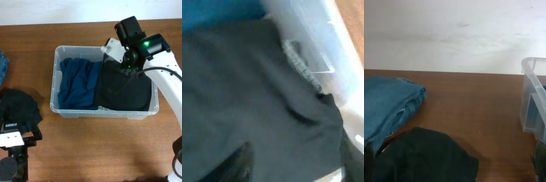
depth to the surface at (x=336, y=54)	0.173 m.
est. distance the surface at (x=344, y=84) to the surface at (x=327, y=22)	0.083 m.
the surface at (x=356, y=122) depth from viewpoint	0.213 m.
viewer distance to the surface at (x=327, y=22)	0.155 m.
